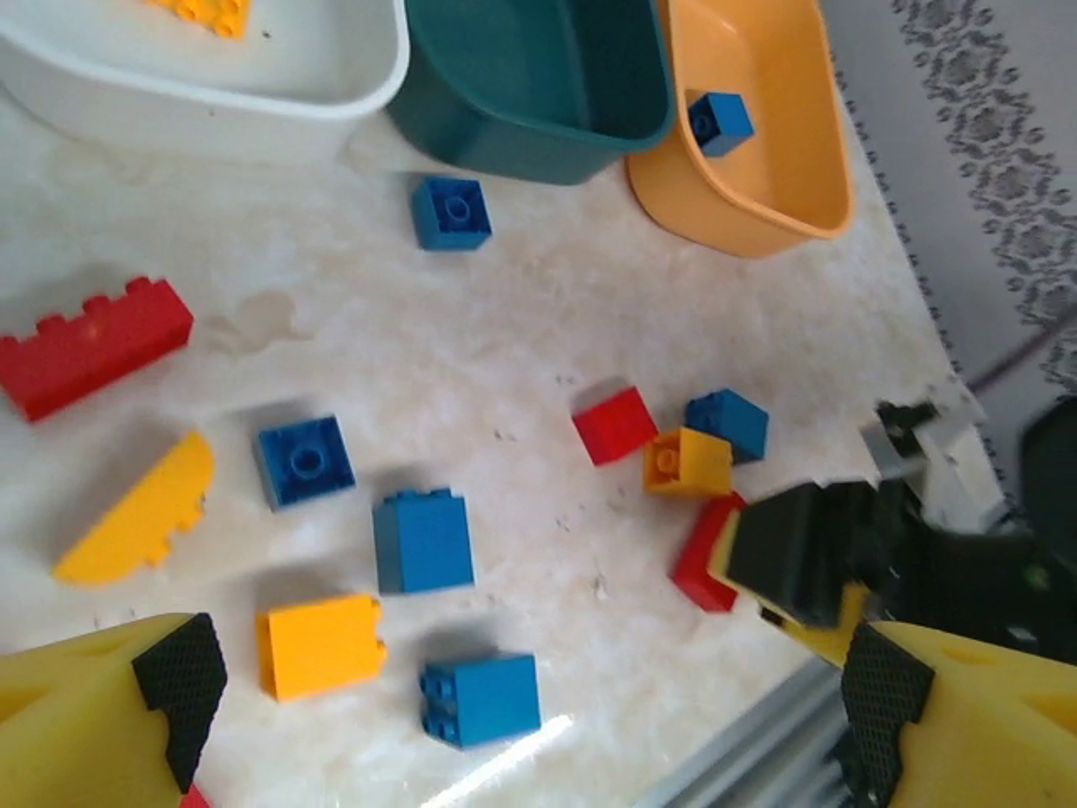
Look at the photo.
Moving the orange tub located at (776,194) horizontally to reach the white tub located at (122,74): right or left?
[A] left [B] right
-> [A]
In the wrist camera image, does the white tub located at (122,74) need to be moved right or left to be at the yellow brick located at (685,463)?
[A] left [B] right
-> [B]
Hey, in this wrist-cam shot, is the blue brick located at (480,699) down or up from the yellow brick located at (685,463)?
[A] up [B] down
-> [B]
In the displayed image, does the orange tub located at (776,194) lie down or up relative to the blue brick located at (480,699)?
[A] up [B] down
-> [A]
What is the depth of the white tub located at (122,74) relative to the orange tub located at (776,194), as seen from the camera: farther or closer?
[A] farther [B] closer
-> [B]
